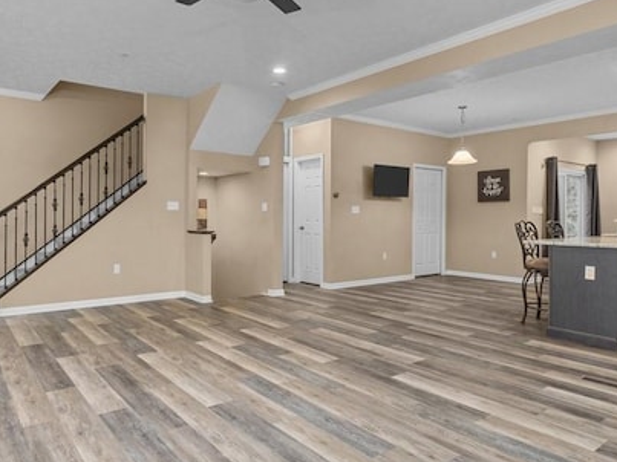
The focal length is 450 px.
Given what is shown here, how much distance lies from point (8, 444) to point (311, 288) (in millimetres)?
5505

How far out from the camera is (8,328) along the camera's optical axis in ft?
14.4

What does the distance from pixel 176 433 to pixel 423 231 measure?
7427mm

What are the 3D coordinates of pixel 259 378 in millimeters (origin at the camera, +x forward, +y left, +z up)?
(3184, 356, -1045)

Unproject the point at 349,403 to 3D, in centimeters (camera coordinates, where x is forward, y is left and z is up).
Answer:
(282, -24, -106)

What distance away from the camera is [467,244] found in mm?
9169

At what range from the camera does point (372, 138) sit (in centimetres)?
813

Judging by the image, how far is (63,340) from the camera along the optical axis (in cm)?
401

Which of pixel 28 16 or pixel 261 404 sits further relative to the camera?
pixel 28 16

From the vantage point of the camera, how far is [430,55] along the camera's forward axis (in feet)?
14.8

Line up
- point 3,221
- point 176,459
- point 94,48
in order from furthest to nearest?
point 3,221, point 94,48, point 176,459

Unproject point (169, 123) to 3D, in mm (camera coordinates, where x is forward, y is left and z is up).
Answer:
(6166, 1954, 1503)

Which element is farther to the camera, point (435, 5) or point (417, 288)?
point (417, 288)

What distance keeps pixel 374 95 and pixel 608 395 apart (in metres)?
3.52

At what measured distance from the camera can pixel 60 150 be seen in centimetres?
626

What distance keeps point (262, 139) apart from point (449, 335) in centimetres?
377

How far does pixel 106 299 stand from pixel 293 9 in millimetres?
4395

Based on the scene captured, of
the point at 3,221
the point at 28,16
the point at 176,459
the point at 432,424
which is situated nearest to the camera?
the point at 176,459

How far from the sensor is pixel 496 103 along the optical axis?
6.92 meters

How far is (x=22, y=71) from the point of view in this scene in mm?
4929

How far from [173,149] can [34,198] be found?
2.02m

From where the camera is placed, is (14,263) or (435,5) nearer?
(435,5)

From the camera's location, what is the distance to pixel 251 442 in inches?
89.8
